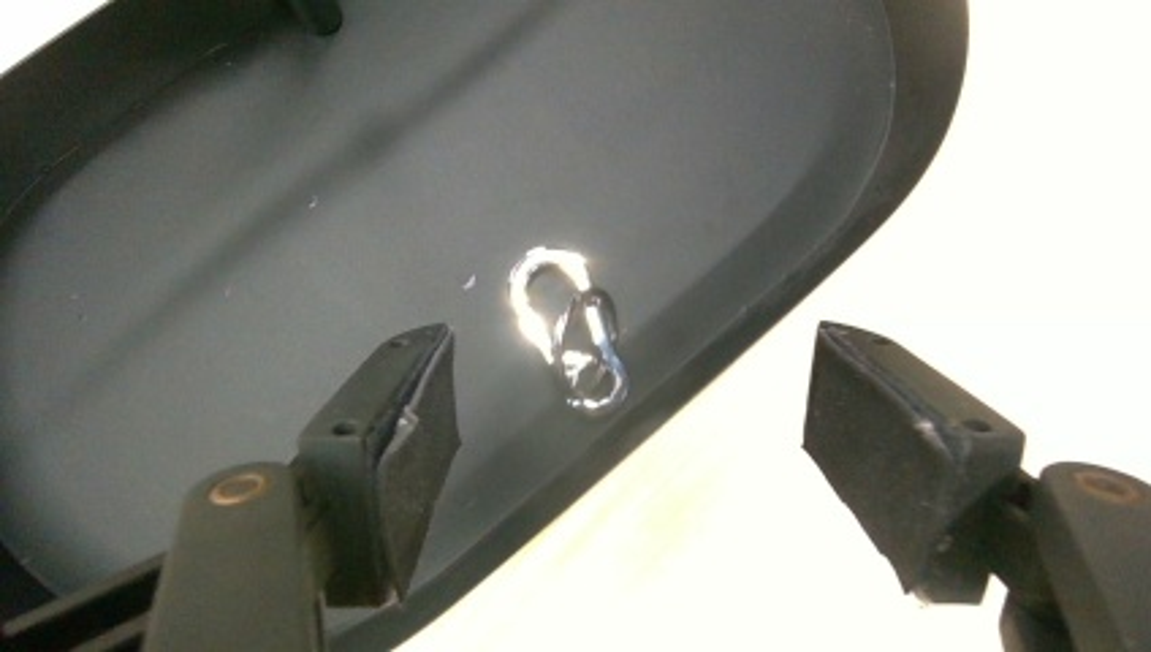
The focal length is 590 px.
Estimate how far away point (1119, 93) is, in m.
0.193
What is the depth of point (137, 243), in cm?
15.5
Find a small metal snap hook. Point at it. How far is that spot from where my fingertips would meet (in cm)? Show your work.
Where the fingertips would meet: pixel (626, 365), depth ≈ 11.4 cm
Small metal snap hook: pixel (574, 343), depth ≈ 16.7 cm
Ahead = object depth - fingertip depth = 16.7 - 11.4 = 5.3 cm
Right of the fingertips ≈ -1.0 cm
Down from the fingertips ≈ -0.3 cm
Straight-line distance = √(ahead² + right² + down²) = √(5.3² + (-1.0)² + (-0.3)²) = 5.4 cm
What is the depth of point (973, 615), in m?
0.176
